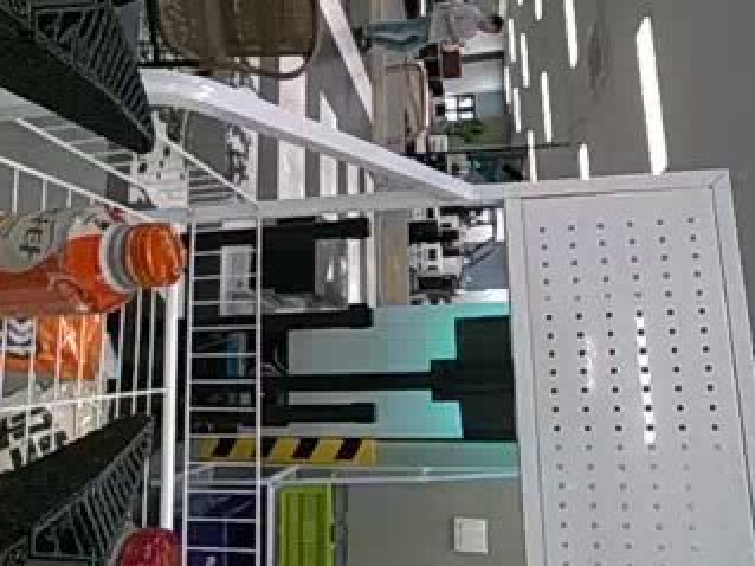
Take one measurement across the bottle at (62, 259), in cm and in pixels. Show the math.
Physical size ≈ 5.9 cm
Endpoints: (59, 212), (66, 313)
Size in the image = √((66 − 59)² + (313 − 212)²) = 101 px
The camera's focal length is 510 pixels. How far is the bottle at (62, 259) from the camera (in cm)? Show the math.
Depth = focal length × physical size / size in the image = 510 × 5.9 / 101 = 29.8 cm
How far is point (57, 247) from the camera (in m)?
0.279
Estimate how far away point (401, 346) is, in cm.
209.8
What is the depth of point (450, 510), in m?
1.965
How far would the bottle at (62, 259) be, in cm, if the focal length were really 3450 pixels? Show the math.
Depth = focal length × physical size / size in the image = 3450 × 5.9 / 101 = 201.5 cm
